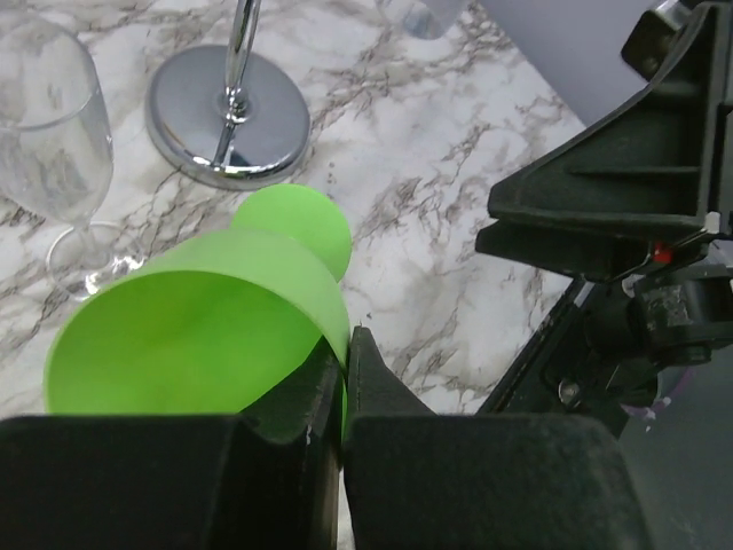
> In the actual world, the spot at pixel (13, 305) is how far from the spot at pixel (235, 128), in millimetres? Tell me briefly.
Close to 219 millimeters.
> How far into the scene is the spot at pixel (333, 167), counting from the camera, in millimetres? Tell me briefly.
450 millimeters or so.
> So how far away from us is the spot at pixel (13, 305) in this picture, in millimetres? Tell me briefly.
About 313 millimeters.
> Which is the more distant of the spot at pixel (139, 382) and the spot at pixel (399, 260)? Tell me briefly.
Probably the spot at pixel (399, 260).
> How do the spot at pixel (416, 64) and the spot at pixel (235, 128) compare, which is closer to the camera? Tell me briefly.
Looks like the spot at pixel (235, 128).
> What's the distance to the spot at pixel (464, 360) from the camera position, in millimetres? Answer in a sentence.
I'd estimate 441 millimeters.
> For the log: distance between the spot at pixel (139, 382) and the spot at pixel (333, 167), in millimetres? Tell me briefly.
Roughly 340 millimeters.
